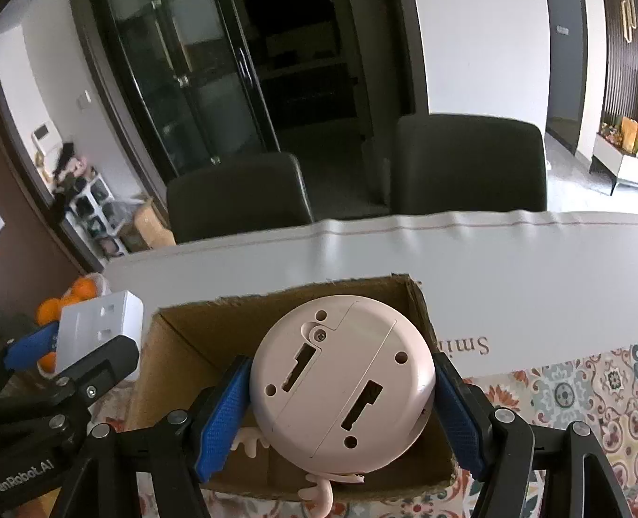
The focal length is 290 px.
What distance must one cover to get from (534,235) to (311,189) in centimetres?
173.0

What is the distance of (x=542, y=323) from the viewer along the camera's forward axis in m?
0.282

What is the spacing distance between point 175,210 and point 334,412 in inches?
26.45

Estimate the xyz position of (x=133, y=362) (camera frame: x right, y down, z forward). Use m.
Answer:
(-0.088, 0.046, 0.109)

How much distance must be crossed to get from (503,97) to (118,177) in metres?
2.107

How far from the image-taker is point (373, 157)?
1510 millimetres

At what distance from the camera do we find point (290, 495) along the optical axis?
0.115m

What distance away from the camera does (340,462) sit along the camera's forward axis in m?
0.076

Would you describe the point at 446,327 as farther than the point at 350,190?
No

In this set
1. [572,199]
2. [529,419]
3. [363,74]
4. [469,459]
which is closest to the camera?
[469,459]

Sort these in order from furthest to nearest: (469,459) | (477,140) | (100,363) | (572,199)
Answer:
(572,199), (477,140), (100,363), (469,459)

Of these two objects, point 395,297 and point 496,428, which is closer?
point 496,428

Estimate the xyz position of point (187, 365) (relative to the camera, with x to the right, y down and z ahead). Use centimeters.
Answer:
(-13.9, 10.7, 26.3)

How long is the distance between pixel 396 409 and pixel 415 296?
0.400ft

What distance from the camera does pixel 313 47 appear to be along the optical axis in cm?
234.6

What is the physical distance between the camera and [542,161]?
49.1cm

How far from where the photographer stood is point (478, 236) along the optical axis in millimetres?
415

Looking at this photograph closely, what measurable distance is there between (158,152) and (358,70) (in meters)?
1.175

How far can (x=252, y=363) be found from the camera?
10.3 centimetres

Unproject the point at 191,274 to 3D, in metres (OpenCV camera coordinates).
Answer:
(-0.246, 0.026, 0.521)

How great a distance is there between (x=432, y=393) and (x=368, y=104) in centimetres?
149.3

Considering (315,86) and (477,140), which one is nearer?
(477,140)

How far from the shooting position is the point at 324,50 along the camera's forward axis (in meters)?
2.363
